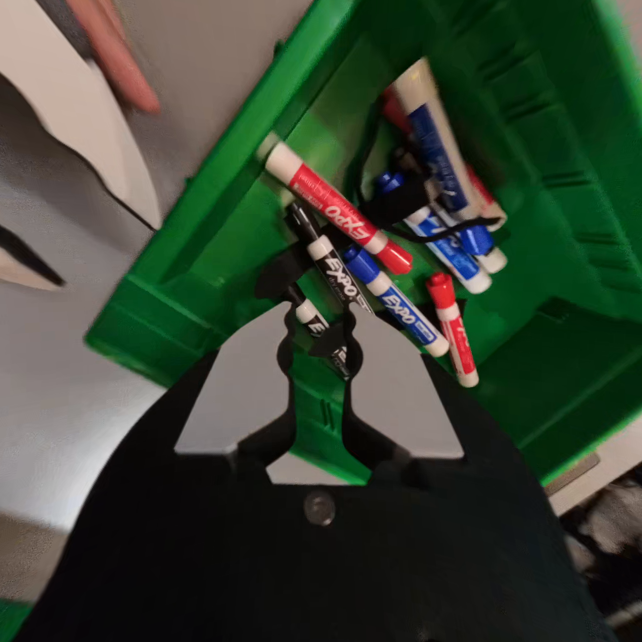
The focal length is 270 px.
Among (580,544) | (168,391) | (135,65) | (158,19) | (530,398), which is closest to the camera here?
(168,391)

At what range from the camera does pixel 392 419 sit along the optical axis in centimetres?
7.2

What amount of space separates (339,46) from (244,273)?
14.2 centimetres

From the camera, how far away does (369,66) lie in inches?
6.55

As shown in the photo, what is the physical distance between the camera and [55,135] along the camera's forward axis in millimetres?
89

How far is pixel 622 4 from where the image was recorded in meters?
0.176

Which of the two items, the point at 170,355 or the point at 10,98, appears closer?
the point at 170,355

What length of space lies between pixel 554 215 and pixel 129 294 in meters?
0.255

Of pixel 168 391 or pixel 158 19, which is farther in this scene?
pixel 158 19

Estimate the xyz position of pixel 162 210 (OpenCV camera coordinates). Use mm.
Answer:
(-107, -74, 182)

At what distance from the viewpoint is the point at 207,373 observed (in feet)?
0.280

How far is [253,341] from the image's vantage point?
10.0cm

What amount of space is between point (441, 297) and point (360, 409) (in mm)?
166

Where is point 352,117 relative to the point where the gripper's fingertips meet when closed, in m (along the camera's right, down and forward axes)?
(0.021, -0.125, 0.029)

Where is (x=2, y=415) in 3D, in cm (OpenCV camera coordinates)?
(-25.9, 7.7, 21.9)

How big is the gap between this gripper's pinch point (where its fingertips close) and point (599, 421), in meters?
0.211

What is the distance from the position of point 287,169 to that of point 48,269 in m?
0.128

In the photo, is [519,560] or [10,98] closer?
[519,560]

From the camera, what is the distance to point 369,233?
0.184m

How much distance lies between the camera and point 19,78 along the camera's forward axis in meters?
0.080

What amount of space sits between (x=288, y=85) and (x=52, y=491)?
15.20 inches

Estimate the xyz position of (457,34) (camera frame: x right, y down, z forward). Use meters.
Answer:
(0.063, -0.134, 0.125)

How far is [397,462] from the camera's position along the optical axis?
64 millimetres

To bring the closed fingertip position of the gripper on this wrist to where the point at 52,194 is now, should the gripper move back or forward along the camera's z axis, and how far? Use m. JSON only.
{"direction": "forward", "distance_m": 0.023}

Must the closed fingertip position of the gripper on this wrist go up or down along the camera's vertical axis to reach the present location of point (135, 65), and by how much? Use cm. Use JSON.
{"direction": "up", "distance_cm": 9.2}

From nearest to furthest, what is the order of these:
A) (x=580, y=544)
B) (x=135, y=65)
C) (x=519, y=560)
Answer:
(x=519, y=560), (x=135, y=65), (x=580, y=544)

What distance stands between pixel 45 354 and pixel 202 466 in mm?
234
